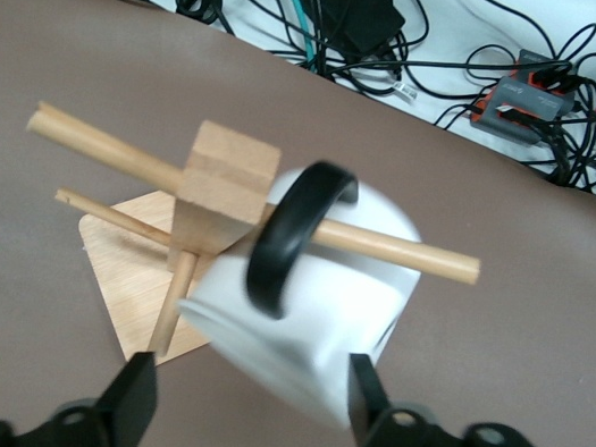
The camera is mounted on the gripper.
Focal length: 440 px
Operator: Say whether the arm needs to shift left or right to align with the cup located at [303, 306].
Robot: Right
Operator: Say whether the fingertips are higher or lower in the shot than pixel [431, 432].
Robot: Higher
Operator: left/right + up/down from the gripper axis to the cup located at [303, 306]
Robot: Right: 2.0 centimetres / up: 2.7 centimetres
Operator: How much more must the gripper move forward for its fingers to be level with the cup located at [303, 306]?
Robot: 1.0 centimetres
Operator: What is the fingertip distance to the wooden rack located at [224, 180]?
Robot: 8.3 centimetres
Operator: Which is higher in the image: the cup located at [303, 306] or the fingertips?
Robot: The cup located at [303, 306]
